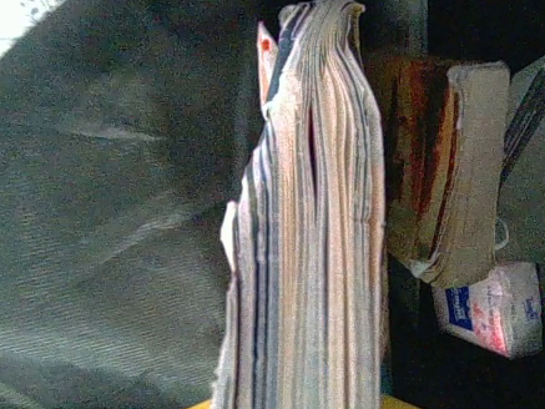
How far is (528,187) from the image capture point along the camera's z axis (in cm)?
20.1

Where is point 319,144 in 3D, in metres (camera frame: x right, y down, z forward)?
(0.007, -0.009, 0.076)

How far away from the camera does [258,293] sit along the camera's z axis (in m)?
0.067

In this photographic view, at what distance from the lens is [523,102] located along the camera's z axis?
0.654ft

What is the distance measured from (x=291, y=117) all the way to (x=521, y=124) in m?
0.162

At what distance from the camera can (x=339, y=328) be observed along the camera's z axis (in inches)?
2.60

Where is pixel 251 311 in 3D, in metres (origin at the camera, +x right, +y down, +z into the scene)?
(-0.003, 0.014, 0.066)

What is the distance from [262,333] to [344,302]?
0.041ft

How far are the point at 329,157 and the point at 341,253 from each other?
1.5 centimetres

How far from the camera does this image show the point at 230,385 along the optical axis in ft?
0.203

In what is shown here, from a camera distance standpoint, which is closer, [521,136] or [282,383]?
[282,383]

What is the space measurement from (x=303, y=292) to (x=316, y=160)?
0.81 inches

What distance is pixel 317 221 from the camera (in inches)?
2.82

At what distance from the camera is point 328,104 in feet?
0.254

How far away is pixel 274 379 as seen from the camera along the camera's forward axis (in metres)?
0.063

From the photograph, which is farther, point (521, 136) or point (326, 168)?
point (521, 136)

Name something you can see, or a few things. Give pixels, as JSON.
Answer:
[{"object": "small pink-and-white packet", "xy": [493, 309]}]
